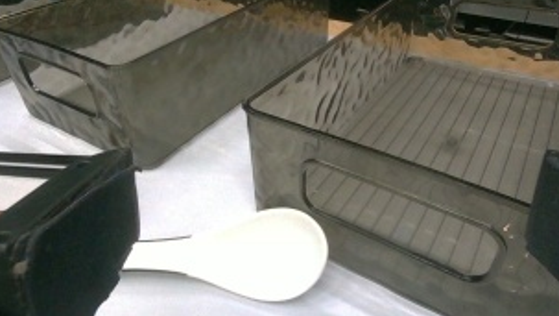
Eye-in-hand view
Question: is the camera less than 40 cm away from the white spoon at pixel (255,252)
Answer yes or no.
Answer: Yes

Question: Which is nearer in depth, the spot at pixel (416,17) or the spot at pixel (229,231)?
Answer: The spot at pixel (229,231)

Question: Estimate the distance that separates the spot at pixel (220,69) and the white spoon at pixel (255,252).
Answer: Approximately 14.9 cm

